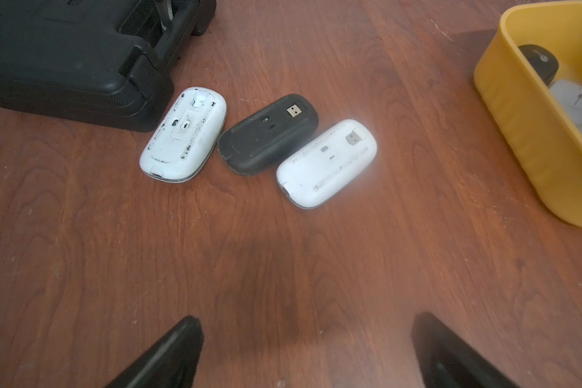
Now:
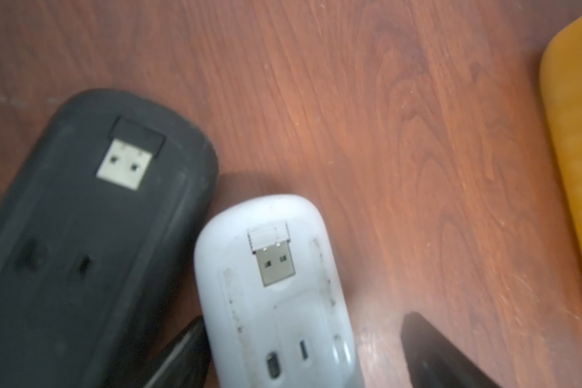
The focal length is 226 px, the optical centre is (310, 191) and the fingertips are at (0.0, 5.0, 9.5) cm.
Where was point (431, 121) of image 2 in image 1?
[405, 103]
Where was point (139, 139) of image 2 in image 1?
[301, 106]
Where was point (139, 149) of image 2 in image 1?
[298, 108]
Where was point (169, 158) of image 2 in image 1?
[305, 112]
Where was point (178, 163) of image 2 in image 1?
[308, 112]
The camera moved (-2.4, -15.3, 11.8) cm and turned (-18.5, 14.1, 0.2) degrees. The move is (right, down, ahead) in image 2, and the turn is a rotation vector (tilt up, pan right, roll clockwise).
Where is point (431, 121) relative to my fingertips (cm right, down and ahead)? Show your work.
Match in image 1: (405, 103)
Lens distortion: small, but non-square pixels can throw off triangulation
Depth ~ 14.1 cm
Right of the camera ~ 7.6 cm
Down from the camera ~ -4.1 cm
From the fingertips = (right, down, depth) - fingertips = (7.6, -4.1, 14.1) - (0.0, 5.0, 9.5) = (7.6, -9.1, 4.6) cm
Would the fingertips close on that exact spot? no
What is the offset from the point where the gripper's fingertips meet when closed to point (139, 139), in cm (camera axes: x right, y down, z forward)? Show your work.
Match in image 1: (301, 106)
Lens distortion: small, but non-square pixels can throw off triangulation
Depth ~ 7.8 cm
Right of the camera = (x - centre x) * depth / focal length = (139 - 310) * 7.8 / 226 = -5.9 cm
Down from the camera = (y - centre y) * depth / focal length = (139 - 191) * 7.8 / 226 = -1.8 cm
From the fingertips = (right, down, depth) - fingertips = (-5.9, -1.8, 7.8) - (0.0, 5.0, 9.5) = (-5.9, -6.8, -1.7) cm
Would the fingertips close on that exact spot? no
